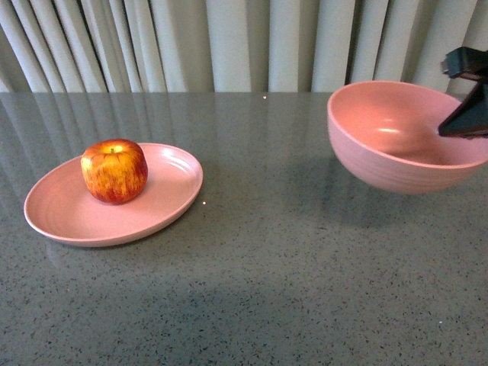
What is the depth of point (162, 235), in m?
0.312
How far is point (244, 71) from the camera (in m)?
0.660
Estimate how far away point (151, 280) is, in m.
0.269
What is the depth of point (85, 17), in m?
0.634
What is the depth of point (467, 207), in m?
0.358
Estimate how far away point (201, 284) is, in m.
0.266
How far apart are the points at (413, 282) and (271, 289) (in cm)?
13.0
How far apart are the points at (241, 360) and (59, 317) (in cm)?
15.1
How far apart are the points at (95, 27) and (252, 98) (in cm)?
36.7
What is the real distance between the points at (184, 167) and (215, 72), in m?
0.364
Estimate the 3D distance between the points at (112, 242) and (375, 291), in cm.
25.8
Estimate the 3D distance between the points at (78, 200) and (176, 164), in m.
0.130
